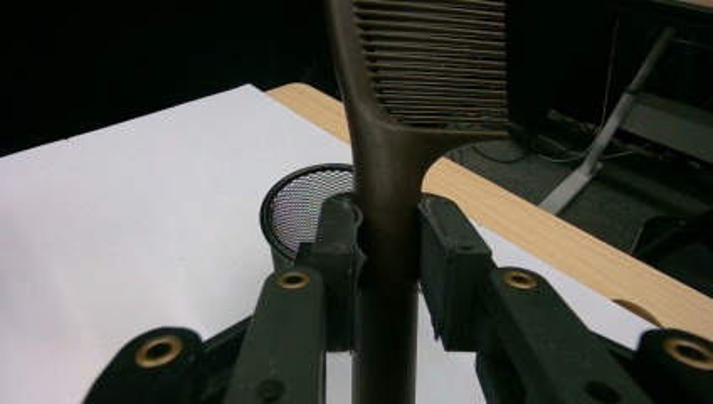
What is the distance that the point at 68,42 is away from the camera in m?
0.679

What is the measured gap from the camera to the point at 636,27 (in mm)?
1286

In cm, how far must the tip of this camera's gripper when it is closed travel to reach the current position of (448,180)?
33.7

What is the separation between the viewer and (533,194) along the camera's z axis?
4.690 feet

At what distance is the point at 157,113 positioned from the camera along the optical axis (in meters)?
0.477

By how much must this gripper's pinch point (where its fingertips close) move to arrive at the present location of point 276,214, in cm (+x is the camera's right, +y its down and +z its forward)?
(-5.8, -0.1, 11.6)

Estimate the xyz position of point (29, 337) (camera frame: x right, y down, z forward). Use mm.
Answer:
(-225, 93, 250)

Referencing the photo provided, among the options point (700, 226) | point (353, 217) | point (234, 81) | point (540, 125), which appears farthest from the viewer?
point (540, 125)

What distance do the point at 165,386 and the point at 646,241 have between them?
0.864m

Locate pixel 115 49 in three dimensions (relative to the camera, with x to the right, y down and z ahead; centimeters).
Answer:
(-49.6, -31.6, 74.9)

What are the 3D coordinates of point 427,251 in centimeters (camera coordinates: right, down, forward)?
(1.8, 1.2, 8.8)

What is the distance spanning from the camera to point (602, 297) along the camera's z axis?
0.295 meters

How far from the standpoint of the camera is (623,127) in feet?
4.363

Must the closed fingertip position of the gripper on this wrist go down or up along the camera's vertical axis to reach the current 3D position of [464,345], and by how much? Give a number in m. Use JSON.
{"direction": "down", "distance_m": 0.023}

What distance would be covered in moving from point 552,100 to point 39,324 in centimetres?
158.1

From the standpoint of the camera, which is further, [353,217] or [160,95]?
[160,95]

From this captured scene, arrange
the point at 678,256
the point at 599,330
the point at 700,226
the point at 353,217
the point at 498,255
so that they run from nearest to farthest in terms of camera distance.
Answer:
the point at 353,217
the point at 599,330
the point at 498,255
the point at 700,226
the point at 678,256

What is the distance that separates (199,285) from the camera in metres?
0.289

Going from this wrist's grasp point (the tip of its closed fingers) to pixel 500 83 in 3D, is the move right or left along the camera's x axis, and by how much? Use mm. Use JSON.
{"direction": "right", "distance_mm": 30}

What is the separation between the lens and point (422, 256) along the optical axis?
3.65 inches

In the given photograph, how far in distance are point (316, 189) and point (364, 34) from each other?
16.4 centimetres

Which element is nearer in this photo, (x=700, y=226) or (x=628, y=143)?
(x=700, y=226)

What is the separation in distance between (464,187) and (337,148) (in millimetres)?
159

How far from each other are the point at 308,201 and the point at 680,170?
1932 mm

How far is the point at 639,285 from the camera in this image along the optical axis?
33.6cm

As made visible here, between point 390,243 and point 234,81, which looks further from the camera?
point 234,81

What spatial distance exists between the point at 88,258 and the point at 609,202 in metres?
1.627
